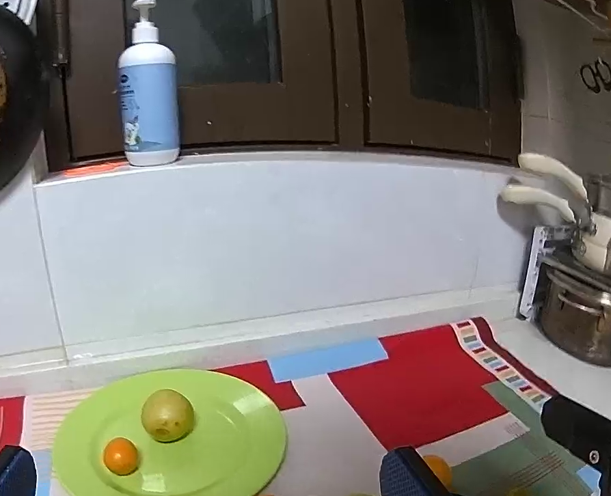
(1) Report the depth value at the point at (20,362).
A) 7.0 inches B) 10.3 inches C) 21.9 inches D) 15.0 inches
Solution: D) 15.0 inches
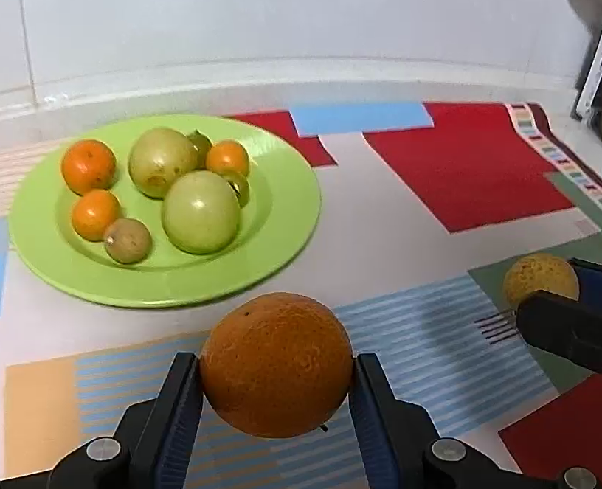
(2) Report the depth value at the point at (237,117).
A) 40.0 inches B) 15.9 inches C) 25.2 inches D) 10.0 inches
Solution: B) 15.9 inches
